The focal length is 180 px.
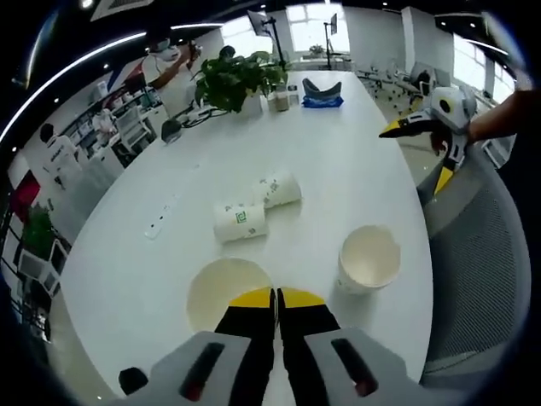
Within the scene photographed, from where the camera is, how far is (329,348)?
4.4 centimetres

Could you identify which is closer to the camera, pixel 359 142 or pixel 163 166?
pixel 359 142

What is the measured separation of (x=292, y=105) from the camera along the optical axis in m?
0.732

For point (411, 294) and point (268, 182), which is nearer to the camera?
point (411, 294)

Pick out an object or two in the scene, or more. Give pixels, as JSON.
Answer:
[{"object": "cup", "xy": [227, 292]}]

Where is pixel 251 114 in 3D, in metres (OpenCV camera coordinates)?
(-0.084, -0.379, 0.711)

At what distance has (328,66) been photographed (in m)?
2.295

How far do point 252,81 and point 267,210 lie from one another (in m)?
0.531

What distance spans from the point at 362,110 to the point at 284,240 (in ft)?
2.115

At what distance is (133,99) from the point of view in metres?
2.930

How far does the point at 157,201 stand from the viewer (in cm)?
45.9

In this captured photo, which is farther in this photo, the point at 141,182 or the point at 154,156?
the point at 154,156

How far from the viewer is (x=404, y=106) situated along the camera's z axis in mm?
2362

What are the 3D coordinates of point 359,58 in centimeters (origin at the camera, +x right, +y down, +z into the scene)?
(228.7, -373.9, 310.8)

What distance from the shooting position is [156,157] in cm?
68.6

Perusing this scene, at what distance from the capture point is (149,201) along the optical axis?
47.0 cm

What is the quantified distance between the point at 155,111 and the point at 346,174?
3132 millimetres

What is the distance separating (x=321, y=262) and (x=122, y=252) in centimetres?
49.4
